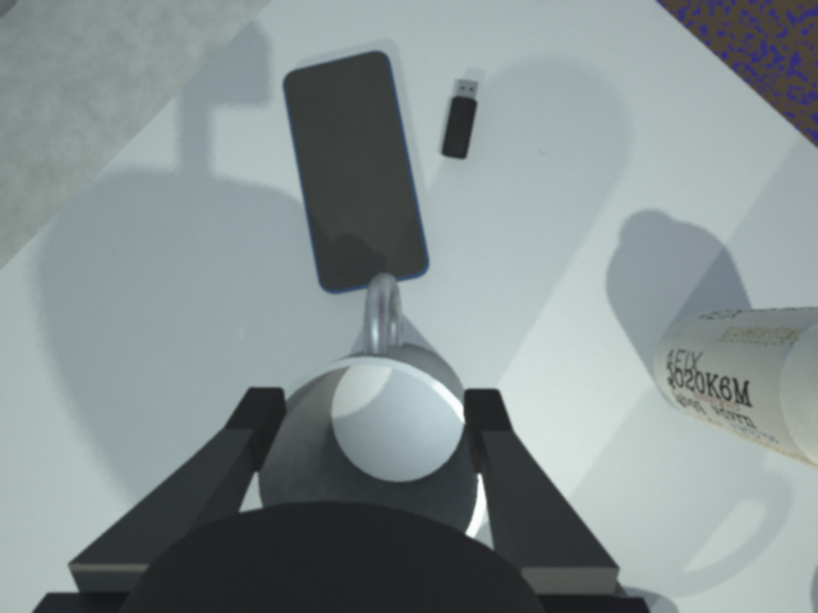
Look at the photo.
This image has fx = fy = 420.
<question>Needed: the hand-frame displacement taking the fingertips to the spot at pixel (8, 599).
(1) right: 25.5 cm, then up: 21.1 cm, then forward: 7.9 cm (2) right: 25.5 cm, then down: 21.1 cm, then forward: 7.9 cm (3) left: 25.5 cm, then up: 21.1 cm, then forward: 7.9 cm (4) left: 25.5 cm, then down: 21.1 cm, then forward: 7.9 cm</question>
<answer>(4) left: 25.5 cm, then down: 21.1 cm, then forward: 7.9 cm</answer>
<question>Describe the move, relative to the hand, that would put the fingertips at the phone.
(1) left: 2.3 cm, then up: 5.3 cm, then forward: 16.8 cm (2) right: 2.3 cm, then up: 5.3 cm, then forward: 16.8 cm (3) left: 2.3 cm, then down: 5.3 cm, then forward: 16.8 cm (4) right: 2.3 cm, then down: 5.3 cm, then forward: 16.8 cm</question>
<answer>(1) left: 2.3 cm, then up: 5.3 cm, then forward: 16.8 cm</answer>
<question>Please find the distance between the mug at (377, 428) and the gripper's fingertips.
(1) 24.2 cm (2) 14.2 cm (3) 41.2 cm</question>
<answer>(2) 14.2 cm</answer>
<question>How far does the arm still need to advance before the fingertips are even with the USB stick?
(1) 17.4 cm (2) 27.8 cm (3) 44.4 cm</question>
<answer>(1) 17.4 cm</answer>
